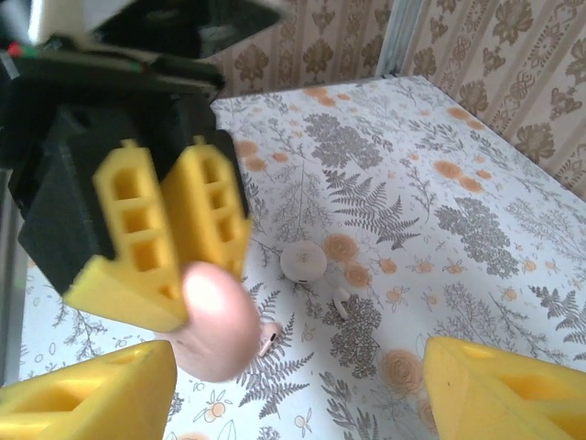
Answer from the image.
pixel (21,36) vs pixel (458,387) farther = pixel (21,36)
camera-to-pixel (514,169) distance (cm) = 55.2
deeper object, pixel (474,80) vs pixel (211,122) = pixel (474,80)
